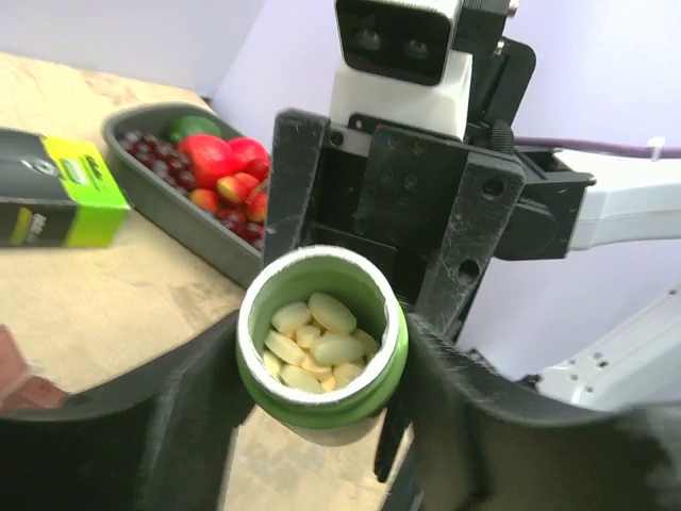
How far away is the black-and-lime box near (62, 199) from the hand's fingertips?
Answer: 311 millimeters
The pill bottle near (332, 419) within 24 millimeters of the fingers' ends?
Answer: no
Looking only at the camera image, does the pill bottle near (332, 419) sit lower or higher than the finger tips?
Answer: lower
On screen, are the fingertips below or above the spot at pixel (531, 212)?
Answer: below
